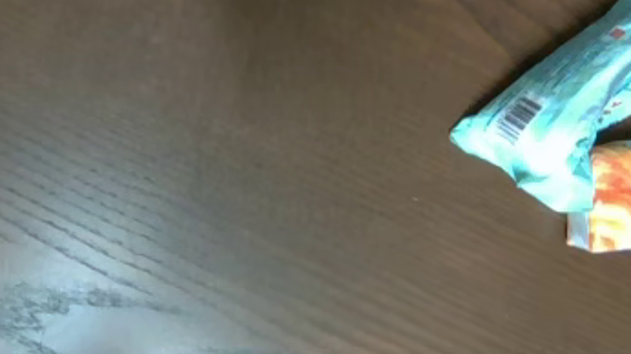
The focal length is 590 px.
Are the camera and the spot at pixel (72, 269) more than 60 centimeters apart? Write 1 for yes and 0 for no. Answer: 0
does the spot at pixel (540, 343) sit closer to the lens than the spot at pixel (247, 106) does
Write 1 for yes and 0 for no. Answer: 0
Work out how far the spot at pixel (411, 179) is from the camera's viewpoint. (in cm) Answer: 30.8
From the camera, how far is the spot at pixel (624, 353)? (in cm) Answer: 34.4
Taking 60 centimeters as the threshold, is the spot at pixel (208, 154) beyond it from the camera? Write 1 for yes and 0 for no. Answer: 0
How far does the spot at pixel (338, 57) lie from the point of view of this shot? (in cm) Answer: 29.4
